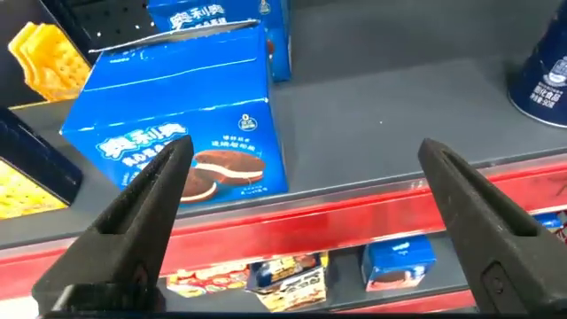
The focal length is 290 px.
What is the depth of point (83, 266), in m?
0.067
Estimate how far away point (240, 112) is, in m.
0.147
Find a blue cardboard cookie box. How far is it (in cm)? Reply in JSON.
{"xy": [191, 115], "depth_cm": 14.7}
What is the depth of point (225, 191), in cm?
19.4
